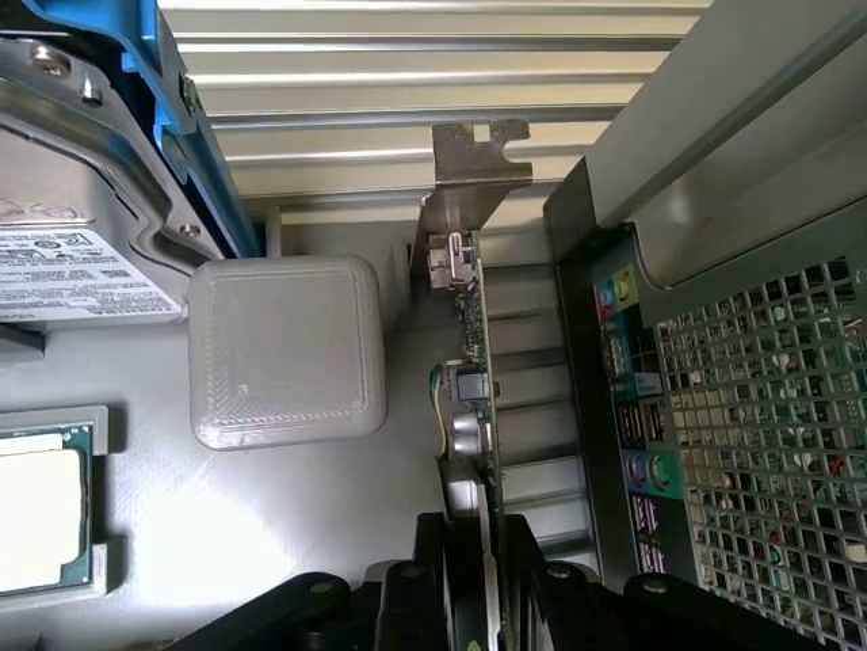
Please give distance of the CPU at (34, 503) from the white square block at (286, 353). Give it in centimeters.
16.0 cm

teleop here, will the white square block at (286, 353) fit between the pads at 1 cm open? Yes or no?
no

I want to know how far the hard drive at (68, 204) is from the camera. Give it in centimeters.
10.5 cm

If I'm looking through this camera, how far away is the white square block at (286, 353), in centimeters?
7.9 cm

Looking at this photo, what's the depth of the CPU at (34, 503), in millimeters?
178 mm

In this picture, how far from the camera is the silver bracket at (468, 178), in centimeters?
10.5 cm

